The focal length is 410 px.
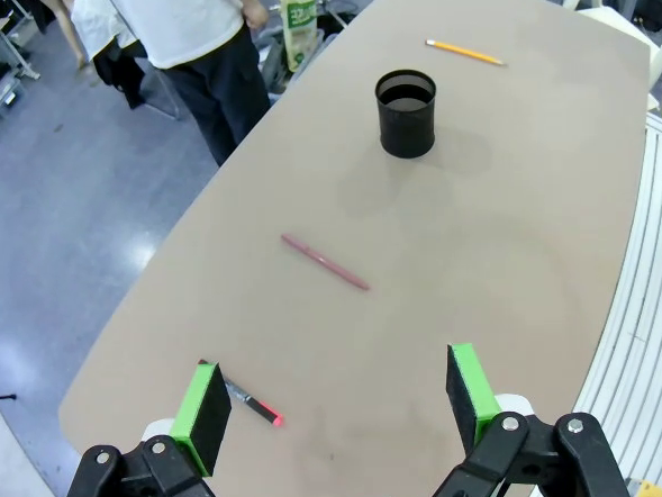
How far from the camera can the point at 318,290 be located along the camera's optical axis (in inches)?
20.31

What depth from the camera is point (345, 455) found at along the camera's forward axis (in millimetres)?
422

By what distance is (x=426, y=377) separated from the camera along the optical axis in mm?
446

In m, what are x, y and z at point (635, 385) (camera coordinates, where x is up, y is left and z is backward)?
(-0.214, -0.481, -0.490)

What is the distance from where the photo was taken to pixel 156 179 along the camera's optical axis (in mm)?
1943

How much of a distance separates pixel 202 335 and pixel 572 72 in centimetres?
75.4

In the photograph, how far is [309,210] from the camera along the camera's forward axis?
569mm

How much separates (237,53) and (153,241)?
1.072 meters

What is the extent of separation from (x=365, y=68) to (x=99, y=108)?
2.452 meters

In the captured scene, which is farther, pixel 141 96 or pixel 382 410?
pixel 141 96

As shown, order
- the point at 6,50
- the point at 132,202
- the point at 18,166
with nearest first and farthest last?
1. the point at 132,202
2. the point at 18,166
3. the point at 6,50

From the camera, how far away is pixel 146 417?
47.9 centimetres

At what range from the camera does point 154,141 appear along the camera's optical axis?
207.7 centimetres

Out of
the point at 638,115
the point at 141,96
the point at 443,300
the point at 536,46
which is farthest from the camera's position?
the point at 141,96

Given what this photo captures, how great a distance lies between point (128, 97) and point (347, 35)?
1.972 metres

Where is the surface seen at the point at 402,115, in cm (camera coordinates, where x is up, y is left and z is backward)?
(17.1, -9.2, -49.9)

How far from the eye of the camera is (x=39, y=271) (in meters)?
1.863

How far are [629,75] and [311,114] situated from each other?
24.31 inches

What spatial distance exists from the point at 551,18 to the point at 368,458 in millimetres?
874

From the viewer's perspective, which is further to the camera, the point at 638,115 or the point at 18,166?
the point at 18,166

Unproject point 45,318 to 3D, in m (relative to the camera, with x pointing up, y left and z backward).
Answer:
(-0.357, 1.470, -1.719)

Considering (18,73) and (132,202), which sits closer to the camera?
(132,202)

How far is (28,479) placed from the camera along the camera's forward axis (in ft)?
4.426
